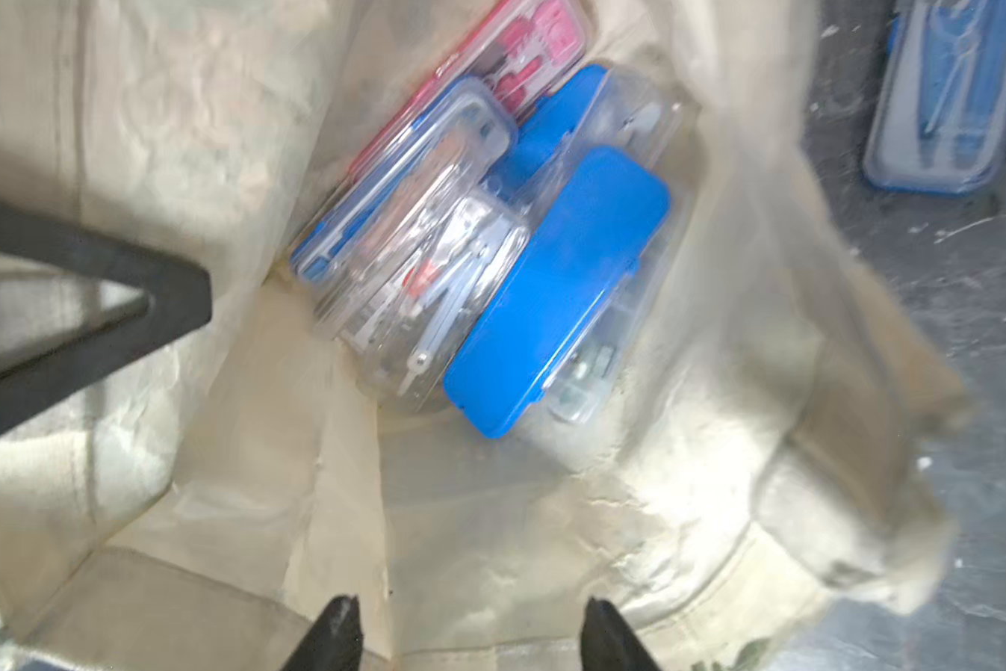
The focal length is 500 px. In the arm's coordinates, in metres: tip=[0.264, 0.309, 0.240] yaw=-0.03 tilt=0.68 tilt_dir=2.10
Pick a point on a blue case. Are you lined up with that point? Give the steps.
Blue case: at (553, 291)
Spot straight below the gripper: (634, 462)
Offset right in the picture ≈ -0.028 m
Offset up in the picture ≈ 0.087 m
Picture right, in the arm's axes = (cos(yaw), sin(yaw)) = (cos(-0.03), sin(-0.03)) = (1.000, -0.030)
Picture up, in the arm's axes = (-sin(yaw), cos(yaw)) = (0.030, 1.000)
Move = offset right * picture right + offset up * picture up = -0.028 * (1.000, -0.030) + 0.087 * (0.030, 1.000) = (-0.025, 0.088) m
New position = tip + move = (0.264, 0.309) + (-0.025, 0.088) = (0.239, 0.397) m
Distance to move = sqrt((-0.025)^2 + 0.088^2) = 0.091 m
Lined up (within 0.02 m)? 0.091 >= 0.02, so no
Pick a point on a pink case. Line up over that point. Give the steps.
Pink case: at (531, 40)
Spot straight below the gripper: (634, 462)
Offset right in the picture ≈ -0.035 m
Offset up in the picture ≈ 0.209 m
Picture right, in the arm's axes = (cos(yaw), sin(yaw)) = (cos(-0.03), sin(-0.03)) = (1.000, -0.030)
Picture up, in the arm's axes = (-sin(yaw), cos(yaw)) = (0.030, 1.000)
Move = offset right * picture right + offset up * picture up = -0.035 * (1.000, -0.030) + 0.209 * (0.030, 1.000) = (-0.029, 0.210) m
New position = tip + move = (0.264, 0.309) + (-0.029, 0.210) = (0.235, 0.519) m
Distance to move = sqrt((-0.029)^2 + 0.210^2) = 0.212 m
Lined up to begin with (within 0.02 m)? 0.212 >= 0.02, so no
